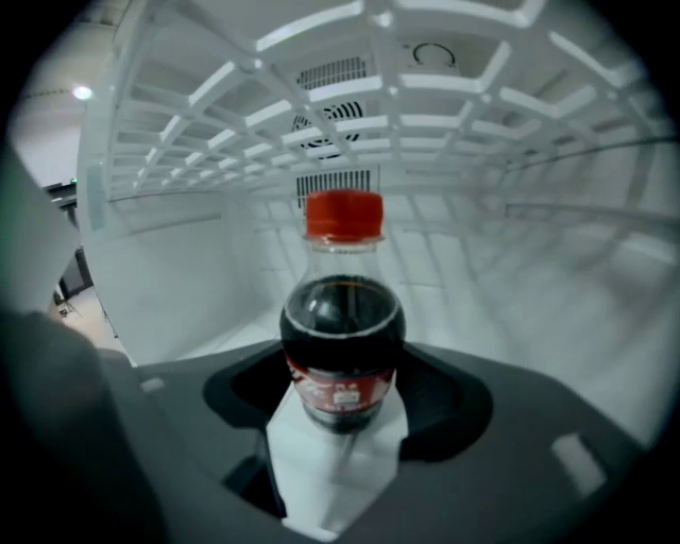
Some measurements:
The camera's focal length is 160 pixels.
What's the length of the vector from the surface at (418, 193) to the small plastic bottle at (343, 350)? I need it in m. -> 0.148 m
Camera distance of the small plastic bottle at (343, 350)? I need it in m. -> 0.058 m
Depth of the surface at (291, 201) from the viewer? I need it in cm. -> 18.2 cm
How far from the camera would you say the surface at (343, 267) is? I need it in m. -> 0.062 m
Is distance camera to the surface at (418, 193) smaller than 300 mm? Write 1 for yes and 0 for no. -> 1
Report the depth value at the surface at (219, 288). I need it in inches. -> 8.1 in
